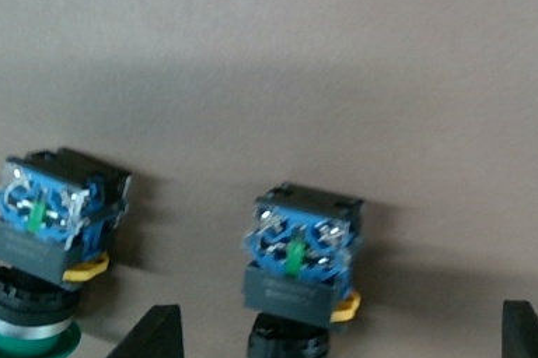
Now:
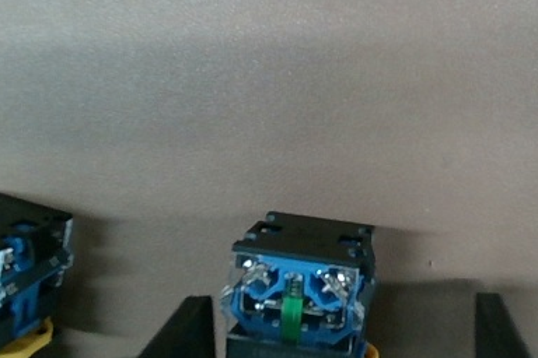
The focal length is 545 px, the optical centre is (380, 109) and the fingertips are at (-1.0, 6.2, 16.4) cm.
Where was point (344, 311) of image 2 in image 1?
[335, 255]
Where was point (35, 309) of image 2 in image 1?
[98, 242]
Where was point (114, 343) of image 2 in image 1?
[152, 278]
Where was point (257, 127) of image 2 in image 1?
[280, 116]
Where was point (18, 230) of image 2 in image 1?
[94, 178]
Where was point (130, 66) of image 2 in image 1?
[189, 61]
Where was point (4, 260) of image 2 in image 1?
[84, 199]
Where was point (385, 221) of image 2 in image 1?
[374, 196]
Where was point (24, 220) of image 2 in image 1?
[98, 171]
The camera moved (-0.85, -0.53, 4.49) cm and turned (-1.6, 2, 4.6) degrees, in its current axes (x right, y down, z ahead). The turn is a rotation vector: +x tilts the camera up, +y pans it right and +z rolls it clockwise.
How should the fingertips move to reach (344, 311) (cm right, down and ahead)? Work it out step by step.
In image 1: (335, 255)
Lens distortion: small
With the camera's turn undone = (335, 255) rotated by (1.6, -2, -4.6) degrees = (327, 243)
Disparity in y = 243 − 311 = -68 px
Pixels from centre = 243 − 109 = 134 px
Depth = (focal length × move down − pixels from centre × move ahead) / disparity = (545 × (-0.53) − 134 × 4.49) / (-68) = (-288.85 − 601.66) / (-68) = -890.51 / (-68) = 13.1 cm
Right of the camera = (x − centre x) × depth / focal length = (344 − 380) × 13.1 / 545 = -0.9 cm
Down from the camera = (y − centre y) × depth / focal length = (311 − 109) × 13.1 / 545 = 4.9 cm
Offset = (right, down, depth) − fingertips = (-0.9, 4.9, 13.1) − (-1.0, 6.2, 16.4) = (0.1, -1.3, -3.3) cm
Would closing now pinch that exact spot? maybe
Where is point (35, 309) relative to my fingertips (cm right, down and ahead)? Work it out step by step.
In image 1: (98, 242)
Lens distortion: small
With the camera's turn undone = (98, 242) rotated by (1.6, -2, -4.6) degrees = (87, 251)
Disparity in y = 251 − 309 = -58 px
Pixels from centre = 251 − 109 = 142 px
Depth = (focal length × move down − pixels from centre × move ahead) / disparity = (545 × (-0.53) − 142 × 4.49) / (-58) = (-288.85 − 637.58) / (-58) = -926.43 / (-58) = 16.0 cm
Right of the camera = (x − centre x) × depth / focal length = (35 − 380) × 16.0 / 545 = -10.1 cm
Down from the camera = (y − centre y) × depth / focal length = (309 − 109) × 16.0 / 545 = 5.9 cm
Offset = (right, down, depth) − fingertips = (-10.1, 5.9, 16.0) − (-1.0, 6.2, 16.4) = (-9.1, -0.3, -0.4) cm
Would closing now pinch that exact spot? no
